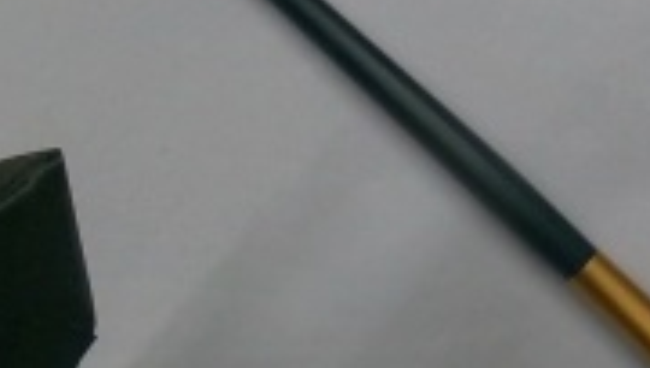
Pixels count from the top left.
How far does point x=359, y=5 sit from point x=178, y=48?
[A] 3 cm
[B] 7 cm
Answer: [A] 3 cm
Find the depth of point x=619, y=92.
[A] 6 cm
[B] 14 cm
[C] 30 cm
[D] 64 cm
Answer: [B] 14 cm
What's the distance to point x=359, y=5 from the camera position?
[A] 14 cm
[B] 28 cm
[C] 7 cm
Answer: [A] 14 cm
What's the distance to the makeup brush at x=431, y=124 from the camera position?
[A] 21 cm
[B] 14 cm
[C] 31 cm
Answer: [B] 14 cm
